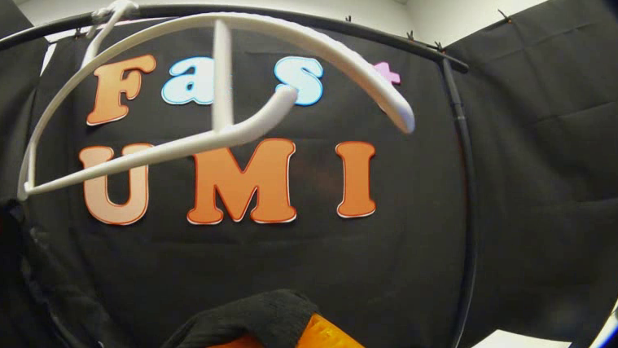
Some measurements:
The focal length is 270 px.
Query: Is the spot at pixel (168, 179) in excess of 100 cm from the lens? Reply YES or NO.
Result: NO
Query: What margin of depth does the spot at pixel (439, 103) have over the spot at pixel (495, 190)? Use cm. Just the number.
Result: 29.4
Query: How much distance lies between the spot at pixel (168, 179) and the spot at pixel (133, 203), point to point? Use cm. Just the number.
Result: 16.6
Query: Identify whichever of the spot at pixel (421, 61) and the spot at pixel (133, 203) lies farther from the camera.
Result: spot at pixel (421, 61)
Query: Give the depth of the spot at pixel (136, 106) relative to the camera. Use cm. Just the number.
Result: 79.7
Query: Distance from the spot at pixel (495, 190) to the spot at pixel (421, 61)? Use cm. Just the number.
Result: 87.2
